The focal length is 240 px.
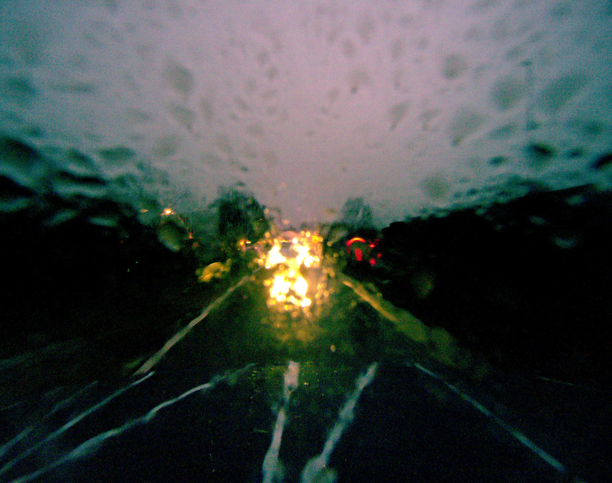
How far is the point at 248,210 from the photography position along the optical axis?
21.9 metres

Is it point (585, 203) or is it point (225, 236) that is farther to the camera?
point (225, 236)

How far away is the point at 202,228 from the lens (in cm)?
1027

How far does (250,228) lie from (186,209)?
6924 millimetres

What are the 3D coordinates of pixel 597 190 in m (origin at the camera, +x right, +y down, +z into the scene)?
(10.52, -1.83, 9.16)

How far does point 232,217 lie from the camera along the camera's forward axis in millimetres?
20975

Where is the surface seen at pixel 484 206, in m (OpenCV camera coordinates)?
(10.30, -2.02, 14.36)

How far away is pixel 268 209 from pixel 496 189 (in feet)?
168

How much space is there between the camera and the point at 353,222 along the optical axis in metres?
11.2

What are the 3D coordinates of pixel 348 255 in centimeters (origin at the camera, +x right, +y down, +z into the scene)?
(192, 66, 1107)

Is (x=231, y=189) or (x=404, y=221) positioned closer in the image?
(x=231, y=189)

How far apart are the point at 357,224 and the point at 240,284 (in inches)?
216

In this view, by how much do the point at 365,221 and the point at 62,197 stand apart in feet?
38.1

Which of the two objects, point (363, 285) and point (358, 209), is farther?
point (358, 209)

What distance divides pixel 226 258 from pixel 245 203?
8.39 metres

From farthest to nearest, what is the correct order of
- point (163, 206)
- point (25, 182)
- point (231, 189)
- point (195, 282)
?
point (231, 189), point (163, 206), point (25, 182), point (195, 282)

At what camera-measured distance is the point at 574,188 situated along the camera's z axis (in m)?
9.86

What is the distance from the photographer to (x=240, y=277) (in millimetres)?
11367

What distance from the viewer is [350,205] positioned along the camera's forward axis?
11.6 metres

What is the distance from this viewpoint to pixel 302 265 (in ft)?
41.7

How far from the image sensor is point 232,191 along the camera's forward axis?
2350 centimetres

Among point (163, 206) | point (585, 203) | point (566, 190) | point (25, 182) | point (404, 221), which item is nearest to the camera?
point (25, 182)

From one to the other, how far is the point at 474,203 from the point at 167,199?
19077 millimetres
